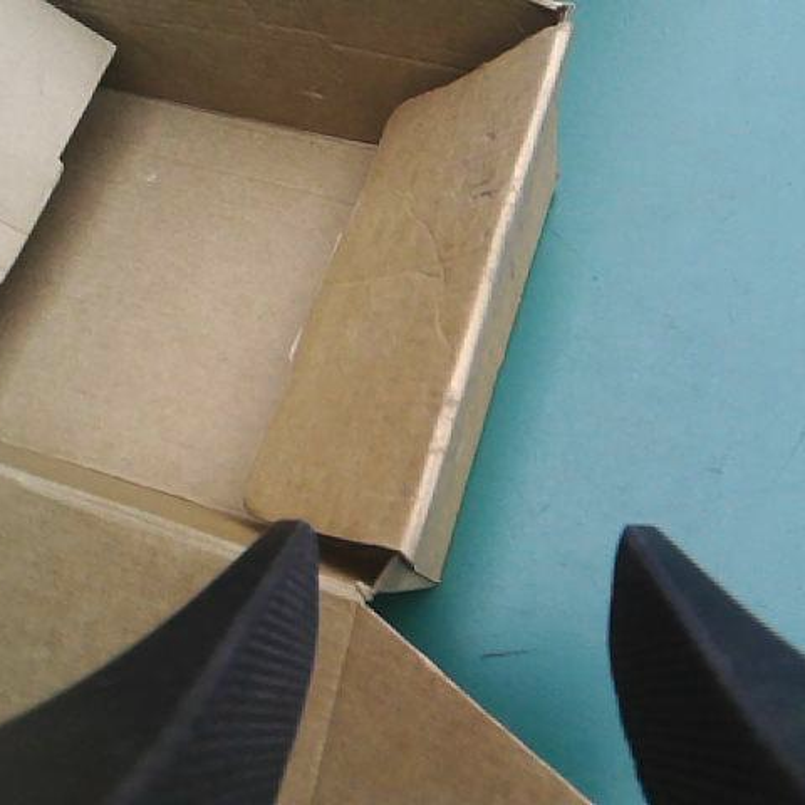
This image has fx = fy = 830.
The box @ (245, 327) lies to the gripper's left.
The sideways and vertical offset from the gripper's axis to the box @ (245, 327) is 0.092 metres left and 0.039 metres down.
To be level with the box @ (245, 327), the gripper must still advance 0.236 metres.
